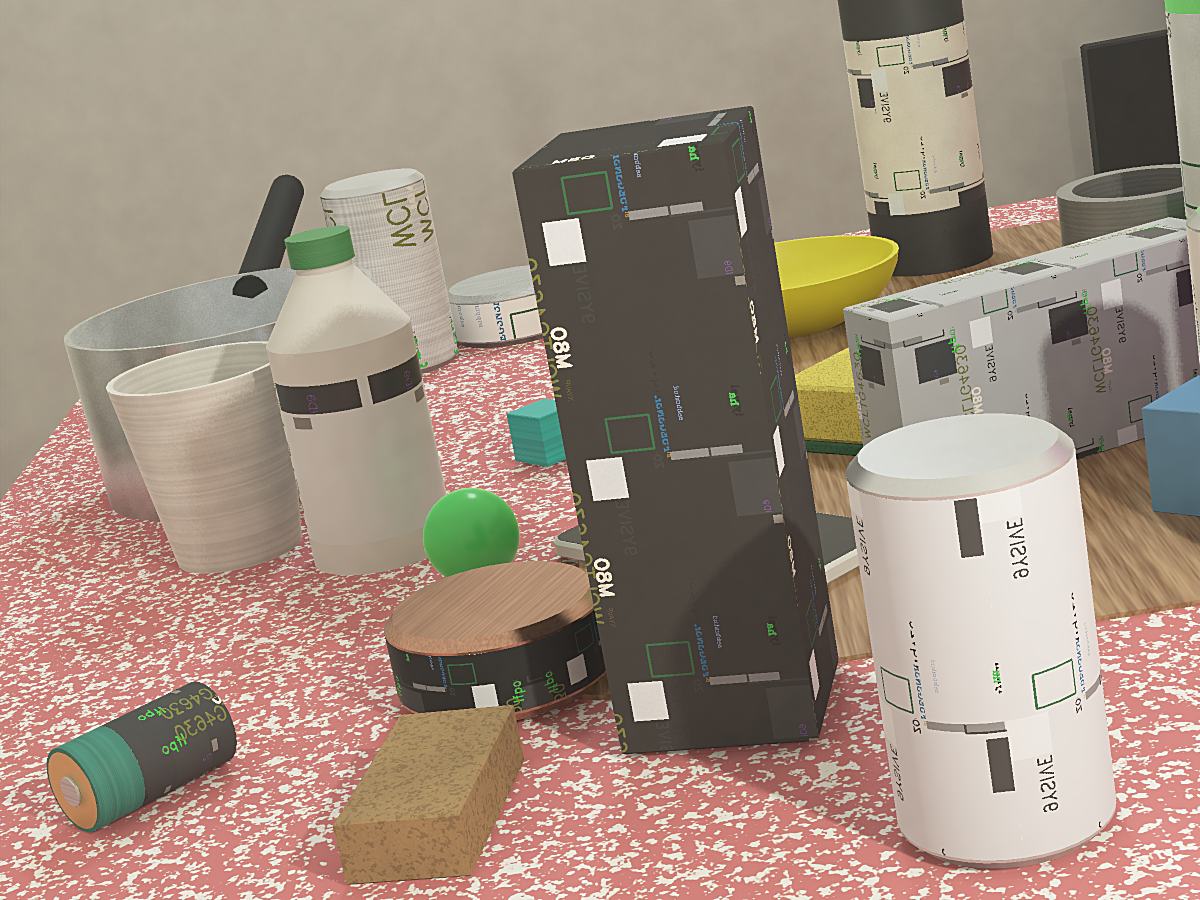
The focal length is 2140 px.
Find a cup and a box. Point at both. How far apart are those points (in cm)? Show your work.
Cup: pixel (213, 454), depth: about 100.2 cm
Box: pixel (682, 429), depth: about 70.1 cm
Gap across the image: about 20.8 cm
Depth gap = 100.2 - 70.1 = 30.1 cm
Total distance = sqrt(gap across the image^2 + depth gap^2) = sqrt(20.8^2 + 30.1^2) = 36.6 cm
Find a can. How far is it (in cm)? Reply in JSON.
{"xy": [398, 252], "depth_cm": 131.7}
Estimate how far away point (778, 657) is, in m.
0.720
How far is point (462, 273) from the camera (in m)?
3.694
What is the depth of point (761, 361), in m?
0.695
